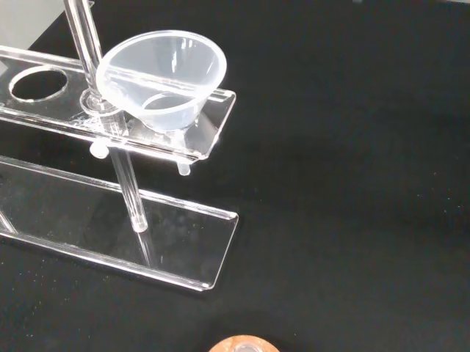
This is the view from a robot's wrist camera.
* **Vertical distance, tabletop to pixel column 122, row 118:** 18.3cm
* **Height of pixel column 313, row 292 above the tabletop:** 0.0cm
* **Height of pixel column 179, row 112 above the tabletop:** 21.4cm
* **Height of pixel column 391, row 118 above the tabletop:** 0.0cm
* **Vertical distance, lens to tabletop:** 41.2cm
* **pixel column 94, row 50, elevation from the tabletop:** 21.9cm
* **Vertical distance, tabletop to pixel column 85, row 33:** 23.2cm
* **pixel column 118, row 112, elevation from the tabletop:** 18.4cm
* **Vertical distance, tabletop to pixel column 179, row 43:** 22.5cm
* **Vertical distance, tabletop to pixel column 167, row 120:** 20.5cm
